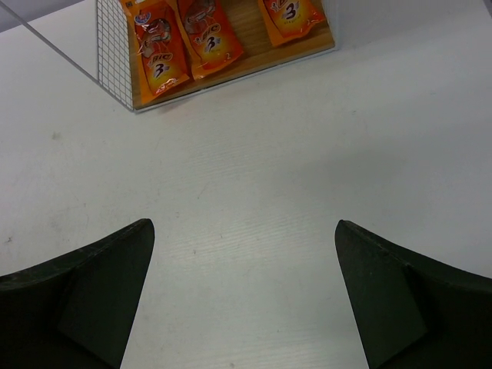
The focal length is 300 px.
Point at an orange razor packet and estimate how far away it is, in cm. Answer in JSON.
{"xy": [163, 69], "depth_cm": 41.2}
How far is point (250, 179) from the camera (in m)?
0.377
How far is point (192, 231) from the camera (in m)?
0.379
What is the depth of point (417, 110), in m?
0.346
